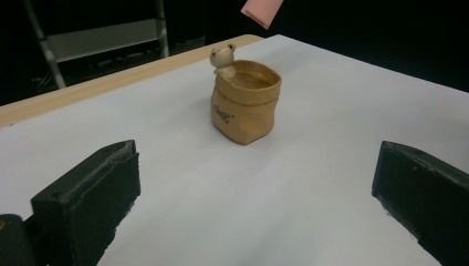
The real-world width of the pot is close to 7.7 cm.
